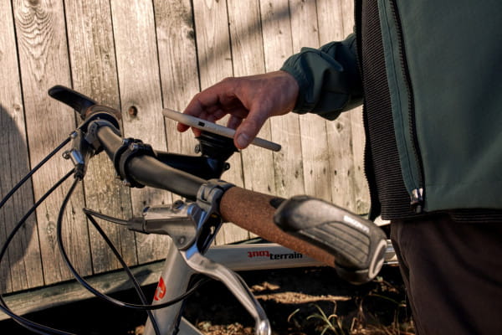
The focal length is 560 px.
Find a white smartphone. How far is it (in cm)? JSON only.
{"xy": [214, 128], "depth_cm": 65.3}
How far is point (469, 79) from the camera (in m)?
0.599
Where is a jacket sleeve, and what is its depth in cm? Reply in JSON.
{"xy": [326, 79], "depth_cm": 81.2}
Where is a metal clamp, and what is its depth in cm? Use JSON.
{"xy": [126, 156], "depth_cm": 62.7}
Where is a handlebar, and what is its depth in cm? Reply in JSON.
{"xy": [243, 204], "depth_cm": 48.5}
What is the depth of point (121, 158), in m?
0.631
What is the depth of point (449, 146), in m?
0.624
